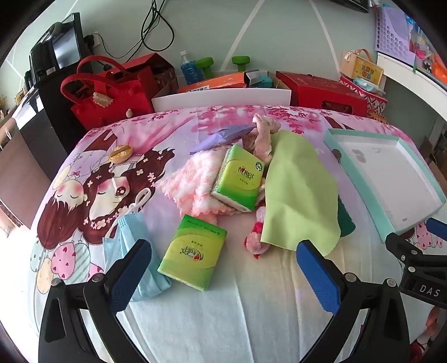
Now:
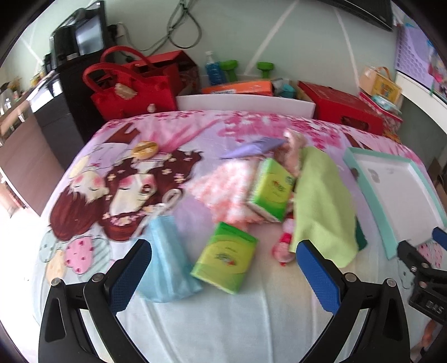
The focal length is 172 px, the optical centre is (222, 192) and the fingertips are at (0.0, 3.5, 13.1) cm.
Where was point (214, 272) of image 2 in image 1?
[180, 268]
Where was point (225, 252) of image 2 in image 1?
[190, 246]
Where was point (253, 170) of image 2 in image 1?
[218, 159]
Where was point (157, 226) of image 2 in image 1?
[123, 224]
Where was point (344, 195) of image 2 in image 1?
[323, 177]
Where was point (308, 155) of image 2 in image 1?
[280, 139]
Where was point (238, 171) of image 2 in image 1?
[203, 162]
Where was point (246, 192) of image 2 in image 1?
[211, 182]
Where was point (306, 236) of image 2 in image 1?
[277, 224]
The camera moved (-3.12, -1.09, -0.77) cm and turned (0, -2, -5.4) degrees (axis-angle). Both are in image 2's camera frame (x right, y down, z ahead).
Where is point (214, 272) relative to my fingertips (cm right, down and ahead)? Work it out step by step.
In image 1: (180, 268)
Lens distortion: too large to triangulate
Estimated depth ≈ 14.6 cm
Right of the camera ≈ -0.8 cm
Down from the camera ≈ 7.4 cm
Offset = (right, down, depth) - fingertips = (-0.8, 7.4, 14.6) - (0.0, 3.5, 13.1) = (-0.8, 3.9, 1.5) cm
Between the fingers? no
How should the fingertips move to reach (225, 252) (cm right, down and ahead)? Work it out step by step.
In image 1: (190, 246)
Lens distortion: small
With the camera's turn undone = (190, 246) rotated by (0, 2, 5.4) degrees = (191, 243)
Parallax in x = 191 - 225 = -34 px
Pixels from centre = 191 - 222 = -31 px
Depth = (focal length × move right - pixels from centre × move ahead) / parallax = (172 × (-3.12) - (-31) × (-0.77)) / (-34) = (-536.64 - 23.87) / (-34) = -560.51 / (-34) = 16.5 cm
Right of the camera ≈ 0.3 cm
Down from the camera ≈ 6.0 cm
Offset = (right, down, depth) - fingertips = (0.3, 6.0, 16.5) - (0.0, 3.5, 13.1) = (0.3, 2.5, 3.4) cm
Between the fingers? no
